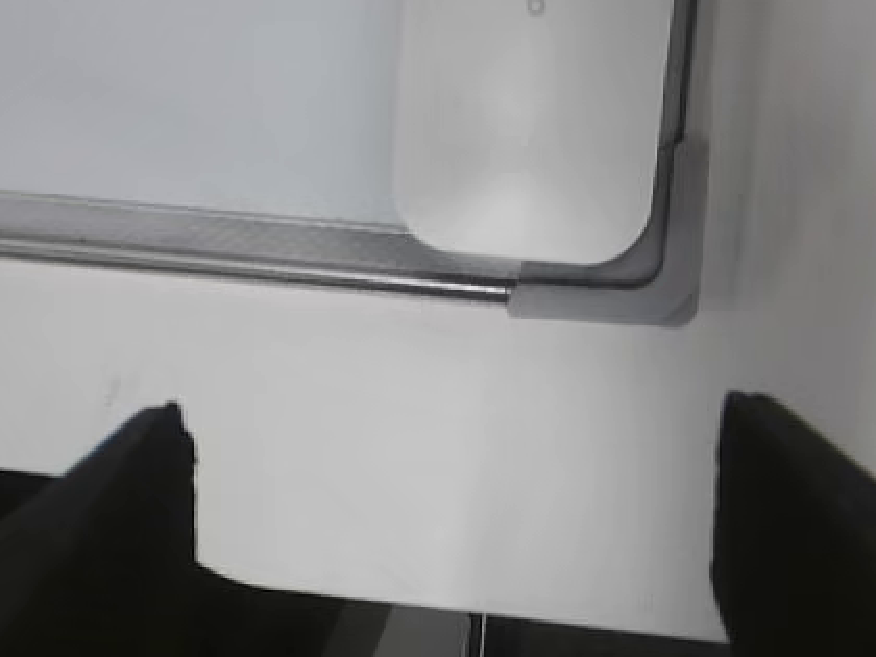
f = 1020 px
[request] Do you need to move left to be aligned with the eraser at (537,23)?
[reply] no
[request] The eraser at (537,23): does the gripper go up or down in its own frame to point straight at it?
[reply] up
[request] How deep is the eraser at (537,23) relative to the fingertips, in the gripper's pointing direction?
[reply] approximately 5.3 in
